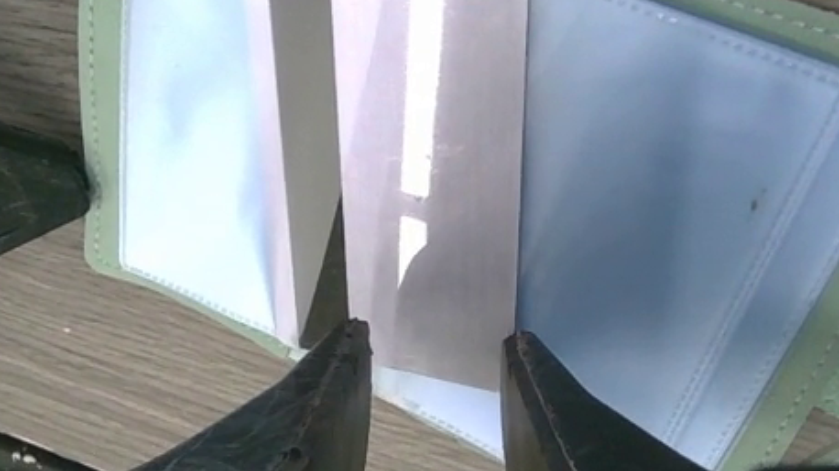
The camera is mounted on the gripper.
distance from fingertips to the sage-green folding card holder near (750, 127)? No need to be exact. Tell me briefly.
About 7 centimetres.
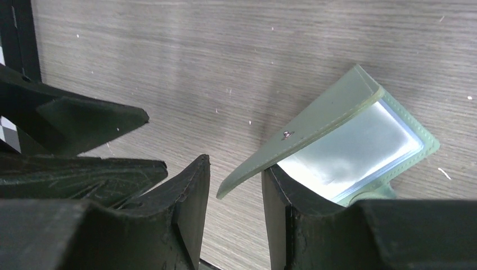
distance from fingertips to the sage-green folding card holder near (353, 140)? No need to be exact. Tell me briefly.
About 8 centimetres.
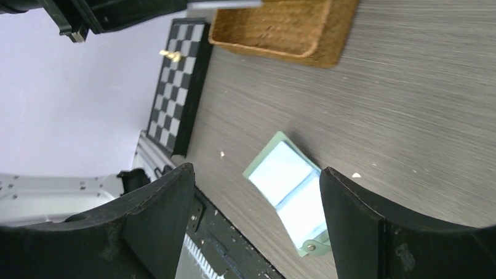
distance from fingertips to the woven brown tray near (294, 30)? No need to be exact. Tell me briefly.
About 34 centimetres.
